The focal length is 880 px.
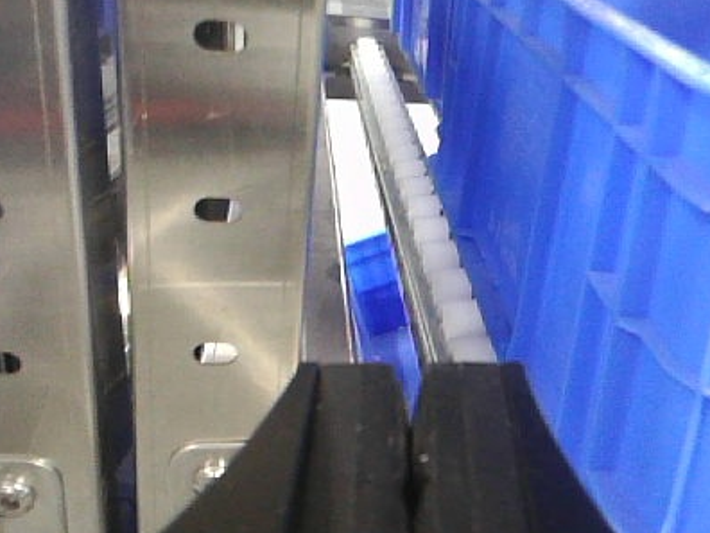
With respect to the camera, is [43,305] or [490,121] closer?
[43,305]

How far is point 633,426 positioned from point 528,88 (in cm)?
15.2

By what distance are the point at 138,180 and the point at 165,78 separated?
2.7 centimetres

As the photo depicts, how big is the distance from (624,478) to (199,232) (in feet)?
0.47

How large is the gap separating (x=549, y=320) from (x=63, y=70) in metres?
0.20

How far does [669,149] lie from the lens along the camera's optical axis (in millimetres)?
224

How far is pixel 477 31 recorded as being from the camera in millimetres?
453

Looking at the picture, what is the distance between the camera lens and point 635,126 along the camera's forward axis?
0.815 ft

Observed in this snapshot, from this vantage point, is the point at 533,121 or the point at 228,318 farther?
the point at 533,121

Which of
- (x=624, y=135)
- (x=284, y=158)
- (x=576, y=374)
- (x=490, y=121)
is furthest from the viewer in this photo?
(x=490, y=121)

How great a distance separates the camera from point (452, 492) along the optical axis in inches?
3.41

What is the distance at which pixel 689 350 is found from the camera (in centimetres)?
22.4

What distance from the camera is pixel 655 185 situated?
0.772ft

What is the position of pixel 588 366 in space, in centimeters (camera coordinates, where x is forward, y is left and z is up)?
(28.7, -7.5, -3.2)

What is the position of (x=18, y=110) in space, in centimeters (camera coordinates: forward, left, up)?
(20.9, 7.8, 3.7)

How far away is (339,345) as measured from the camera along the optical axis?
14.27 inches

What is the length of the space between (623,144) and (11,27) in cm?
16.6

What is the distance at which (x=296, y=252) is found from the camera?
235 millimetres

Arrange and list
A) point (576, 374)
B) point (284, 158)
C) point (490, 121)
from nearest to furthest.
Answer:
1. point (284, 158)
2. point (576, 374)
3. point (490, 121)

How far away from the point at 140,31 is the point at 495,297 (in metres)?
0.26

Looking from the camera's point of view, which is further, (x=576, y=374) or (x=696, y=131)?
(x=576, y=374)

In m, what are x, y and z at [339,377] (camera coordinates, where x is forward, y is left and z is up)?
(0.108, 0.002, -0.013)

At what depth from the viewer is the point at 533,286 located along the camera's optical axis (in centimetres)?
34.1
